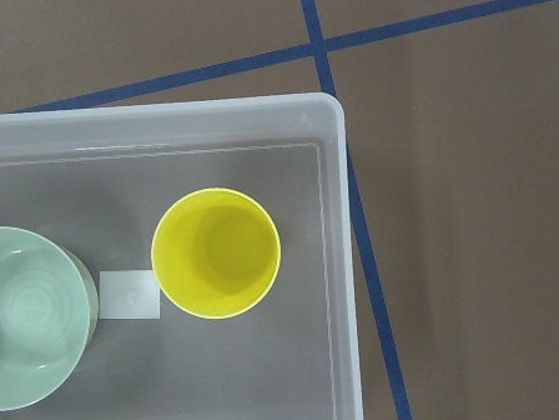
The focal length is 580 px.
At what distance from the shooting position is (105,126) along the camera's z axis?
36.7 centimetres

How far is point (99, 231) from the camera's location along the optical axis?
437 mm

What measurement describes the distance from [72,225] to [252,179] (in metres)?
0.14

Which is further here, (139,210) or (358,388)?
(139,210)

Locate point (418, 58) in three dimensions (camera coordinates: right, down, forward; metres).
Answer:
(0.103, -0.112, 0.419)

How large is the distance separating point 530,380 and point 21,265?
0.38m

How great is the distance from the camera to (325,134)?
1.336 feet

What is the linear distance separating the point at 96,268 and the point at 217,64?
0.17 metres

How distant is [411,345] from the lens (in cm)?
41.6

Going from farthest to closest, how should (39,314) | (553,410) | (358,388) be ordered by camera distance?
(39,314) → (553,410) → (358,388)

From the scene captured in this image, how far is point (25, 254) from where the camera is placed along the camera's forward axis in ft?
1.44

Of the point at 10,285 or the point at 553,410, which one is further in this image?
the point at 10,285

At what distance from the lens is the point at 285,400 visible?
0.42m

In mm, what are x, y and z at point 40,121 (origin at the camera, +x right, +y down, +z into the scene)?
(-138, -51, 344)

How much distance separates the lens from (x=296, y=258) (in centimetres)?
42.4

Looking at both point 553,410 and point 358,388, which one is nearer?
point 358,388

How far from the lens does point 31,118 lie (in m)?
0.34

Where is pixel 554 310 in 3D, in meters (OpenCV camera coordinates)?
(0.196, 0.072, 0.407)

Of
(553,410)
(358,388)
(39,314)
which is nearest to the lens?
(358,388)

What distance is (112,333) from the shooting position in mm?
435

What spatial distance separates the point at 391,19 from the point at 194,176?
187mm

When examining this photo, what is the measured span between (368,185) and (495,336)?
140 millimetres

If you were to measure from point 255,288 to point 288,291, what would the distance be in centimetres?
4.0
